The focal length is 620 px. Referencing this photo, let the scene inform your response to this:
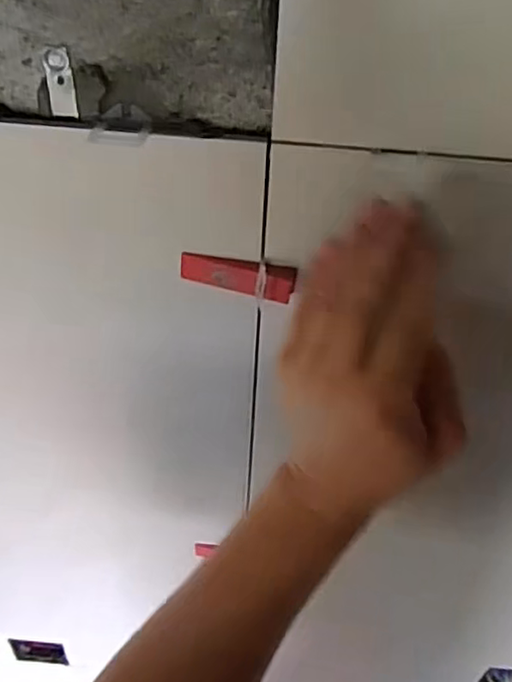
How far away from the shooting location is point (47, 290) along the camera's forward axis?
121.6 centimetres

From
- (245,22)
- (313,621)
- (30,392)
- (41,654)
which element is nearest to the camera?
(245,22)

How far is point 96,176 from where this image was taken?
1126mm

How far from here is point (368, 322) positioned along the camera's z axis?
282 millimetres

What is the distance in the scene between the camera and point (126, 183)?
117.3cm

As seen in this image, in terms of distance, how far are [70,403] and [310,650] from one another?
64.3 centimetres

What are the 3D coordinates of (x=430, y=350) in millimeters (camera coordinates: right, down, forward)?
(81, 5, 286)

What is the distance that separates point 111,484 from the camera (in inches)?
53.02

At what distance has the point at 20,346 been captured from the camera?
3.916ft

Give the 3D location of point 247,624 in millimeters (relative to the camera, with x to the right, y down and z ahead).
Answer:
(-5, 156, 346)

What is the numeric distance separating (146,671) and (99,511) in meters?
1.051

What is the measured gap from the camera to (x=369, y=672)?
41.74 inches

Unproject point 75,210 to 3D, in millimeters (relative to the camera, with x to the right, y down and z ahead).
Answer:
(-330, -240, 1136)

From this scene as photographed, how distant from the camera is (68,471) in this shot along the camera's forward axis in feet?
4.296

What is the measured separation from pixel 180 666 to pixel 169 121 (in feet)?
0.995

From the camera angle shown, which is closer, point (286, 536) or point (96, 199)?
point (286, 536)

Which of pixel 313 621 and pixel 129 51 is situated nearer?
pixel 129 51

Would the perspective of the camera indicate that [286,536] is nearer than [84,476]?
Yes

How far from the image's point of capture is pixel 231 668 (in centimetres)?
34.3

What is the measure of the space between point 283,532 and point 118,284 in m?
0.983

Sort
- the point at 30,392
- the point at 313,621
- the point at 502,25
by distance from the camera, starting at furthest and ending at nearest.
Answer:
the point at 30,392, the point at 313,621, the point at 502,25

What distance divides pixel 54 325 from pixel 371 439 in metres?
1.032

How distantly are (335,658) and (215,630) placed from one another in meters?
0.827
